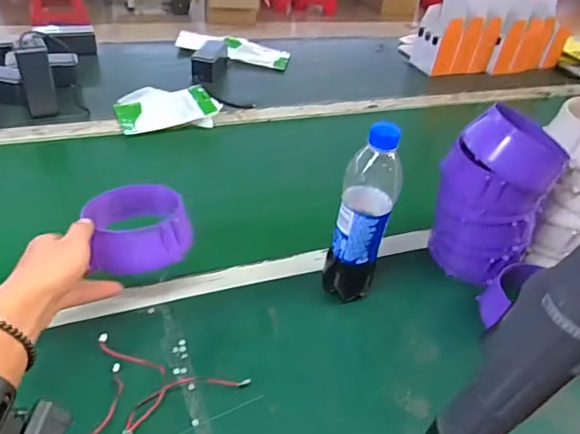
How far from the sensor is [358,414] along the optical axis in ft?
1.69

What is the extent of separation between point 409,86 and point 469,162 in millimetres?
880

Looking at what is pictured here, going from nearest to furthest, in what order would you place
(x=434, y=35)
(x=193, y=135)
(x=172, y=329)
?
1. (x=172, y=329)
2. (x=193, y=135)
3. (x=434, y=35)

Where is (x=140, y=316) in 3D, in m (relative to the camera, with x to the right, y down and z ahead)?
(-0.174, 0.116, 0.578)

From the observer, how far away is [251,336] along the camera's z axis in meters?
0.58

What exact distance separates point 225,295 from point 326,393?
17.4cm

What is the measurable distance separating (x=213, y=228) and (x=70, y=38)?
1.662 feet

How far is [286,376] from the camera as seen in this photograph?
0.54m

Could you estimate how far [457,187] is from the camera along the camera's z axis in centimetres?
62.6

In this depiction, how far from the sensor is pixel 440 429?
28.8 cm

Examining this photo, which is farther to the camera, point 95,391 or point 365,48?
point 365,48

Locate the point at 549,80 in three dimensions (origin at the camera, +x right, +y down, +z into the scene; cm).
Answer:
(76.5, -40.3, 146.3)

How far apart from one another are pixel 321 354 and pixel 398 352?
102 mm

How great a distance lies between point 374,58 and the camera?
1422 millimetres

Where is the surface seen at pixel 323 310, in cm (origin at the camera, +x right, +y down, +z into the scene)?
(4.2, 11.6, 61.4)

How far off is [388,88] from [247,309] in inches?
39.81

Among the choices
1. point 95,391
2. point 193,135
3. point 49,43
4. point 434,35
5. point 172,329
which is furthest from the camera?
point 434,35

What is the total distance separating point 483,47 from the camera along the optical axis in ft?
4.15

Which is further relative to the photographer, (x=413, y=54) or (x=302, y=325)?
(x=413, y=54)

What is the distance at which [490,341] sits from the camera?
24.9cm

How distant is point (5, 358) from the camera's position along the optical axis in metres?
0.35

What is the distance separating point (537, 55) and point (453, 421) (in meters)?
1.36

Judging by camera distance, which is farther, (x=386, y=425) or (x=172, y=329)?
(x=172, y=329)
